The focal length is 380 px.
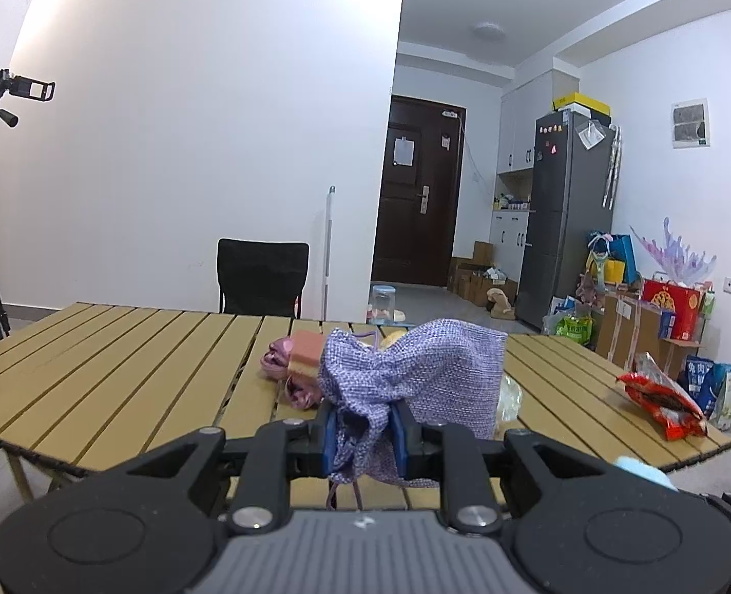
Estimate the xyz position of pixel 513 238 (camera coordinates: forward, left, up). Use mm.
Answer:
(3835, -1569, 631)

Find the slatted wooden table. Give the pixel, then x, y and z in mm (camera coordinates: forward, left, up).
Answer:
[112,359], at (478, 378, -89)

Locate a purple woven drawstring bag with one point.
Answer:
[418, 375]

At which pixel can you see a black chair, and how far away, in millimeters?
(262, 276), 1469 millimeters

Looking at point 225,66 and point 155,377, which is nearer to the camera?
point 155,377

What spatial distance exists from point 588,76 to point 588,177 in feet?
4.18

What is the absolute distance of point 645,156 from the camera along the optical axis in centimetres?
220.6

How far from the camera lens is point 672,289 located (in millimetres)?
1594

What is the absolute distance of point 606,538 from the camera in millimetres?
44

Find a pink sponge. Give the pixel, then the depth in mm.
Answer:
(305, 349), 412 mm

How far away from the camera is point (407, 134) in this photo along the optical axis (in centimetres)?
410.3

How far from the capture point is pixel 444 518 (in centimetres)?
6.0

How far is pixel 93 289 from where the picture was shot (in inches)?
72.52

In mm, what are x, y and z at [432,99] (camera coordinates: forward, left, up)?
(4031, -779, 2322)

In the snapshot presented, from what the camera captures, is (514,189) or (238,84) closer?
(238,84)

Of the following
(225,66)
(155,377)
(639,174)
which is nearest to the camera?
(155,377)

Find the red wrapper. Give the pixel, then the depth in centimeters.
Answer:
(662,398), 42.9 centimeters

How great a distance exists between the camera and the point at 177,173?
5.856 ft

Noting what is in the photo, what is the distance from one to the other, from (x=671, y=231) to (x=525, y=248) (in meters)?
1.35

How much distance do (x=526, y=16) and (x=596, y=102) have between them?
1.02 meters

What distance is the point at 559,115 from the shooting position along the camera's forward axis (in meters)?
2.53

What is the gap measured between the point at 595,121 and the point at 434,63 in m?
2.12
